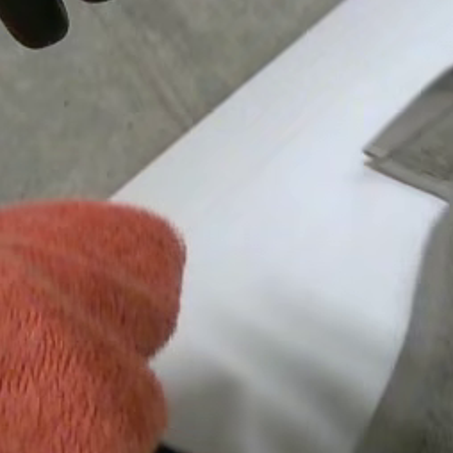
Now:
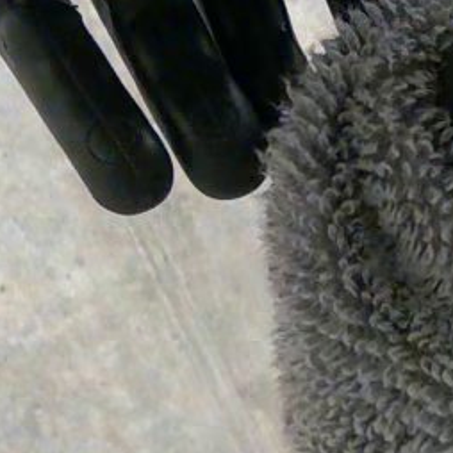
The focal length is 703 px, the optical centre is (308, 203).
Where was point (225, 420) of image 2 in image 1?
[116, 43]
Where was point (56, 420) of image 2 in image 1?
out of view
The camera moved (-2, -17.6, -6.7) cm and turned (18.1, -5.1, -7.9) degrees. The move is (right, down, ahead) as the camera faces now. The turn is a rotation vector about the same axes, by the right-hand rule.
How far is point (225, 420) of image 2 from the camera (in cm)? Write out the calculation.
In image 1: (116, 43)
Lens distortion: small
Corrected for the turn = (116, 43) rotated by (-18.1, 5.1, 7.9) degrees = (194, 249)
Parallax in y = 249 − 420 = -171 px
Pixels from centre = 249 − 203 = 46 px
Depth = (focal length × move down − pixels from centre × move ahead) / parallax = (703 × (-17.6) − 46 × (-6.7)) / (-171) = (-12372.8 − (-308.2)) / (-171) = -12064.6 / (-171) = 70.6 cm
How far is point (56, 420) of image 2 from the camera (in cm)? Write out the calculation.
In image 1: out of view, so can't triangulate
Depth by eye ≈ 62.4 cm
